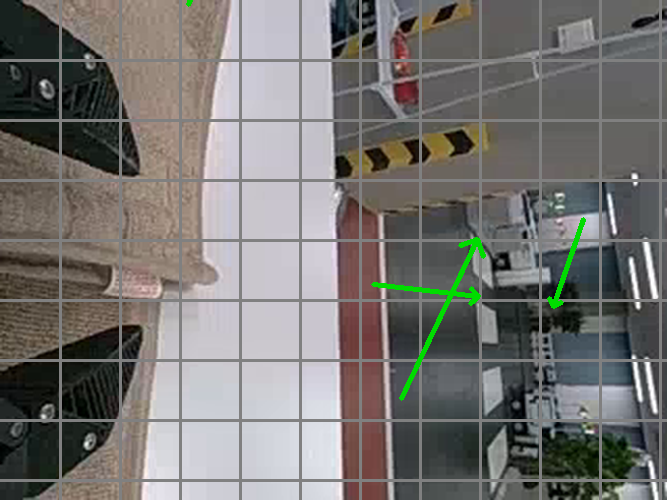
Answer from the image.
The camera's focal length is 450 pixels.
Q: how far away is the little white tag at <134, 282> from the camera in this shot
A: Approx. 0.7 feet
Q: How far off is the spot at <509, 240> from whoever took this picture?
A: Approx. 27.1 feet
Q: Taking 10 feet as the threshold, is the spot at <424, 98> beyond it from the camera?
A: No
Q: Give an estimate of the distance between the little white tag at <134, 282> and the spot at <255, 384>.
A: Approx. 0.4 feet
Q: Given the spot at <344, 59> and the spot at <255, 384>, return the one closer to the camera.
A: The spot at <255, 384>
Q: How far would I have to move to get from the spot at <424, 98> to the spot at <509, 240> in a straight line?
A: Approx. 22.2 feet
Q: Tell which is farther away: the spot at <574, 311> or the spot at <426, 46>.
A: The spot at <574, 311>
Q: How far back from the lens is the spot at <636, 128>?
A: Approx. 6.2 feet
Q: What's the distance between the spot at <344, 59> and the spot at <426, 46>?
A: Approx. 1.4 feet
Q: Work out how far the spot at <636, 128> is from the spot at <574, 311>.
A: Approx. 39.7 feet
